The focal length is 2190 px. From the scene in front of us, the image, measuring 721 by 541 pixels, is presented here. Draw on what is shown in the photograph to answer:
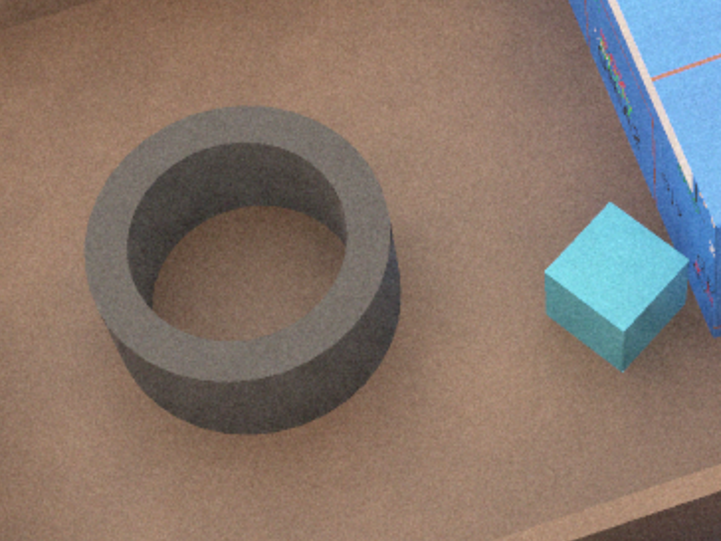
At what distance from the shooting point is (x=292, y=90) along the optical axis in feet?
2.718

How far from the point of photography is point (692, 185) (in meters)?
0.703

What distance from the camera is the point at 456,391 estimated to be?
0.768 meters

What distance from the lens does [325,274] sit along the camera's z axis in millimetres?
793

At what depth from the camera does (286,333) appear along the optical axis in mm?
731

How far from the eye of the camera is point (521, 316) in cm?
77.9

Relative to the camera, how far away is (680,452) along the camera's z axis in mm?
751

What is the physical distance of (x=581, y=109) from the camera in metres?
0.813

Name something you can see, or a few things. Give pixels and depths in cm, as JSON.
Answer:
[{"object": "box", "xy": [670, 46], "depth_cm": 71.6}]
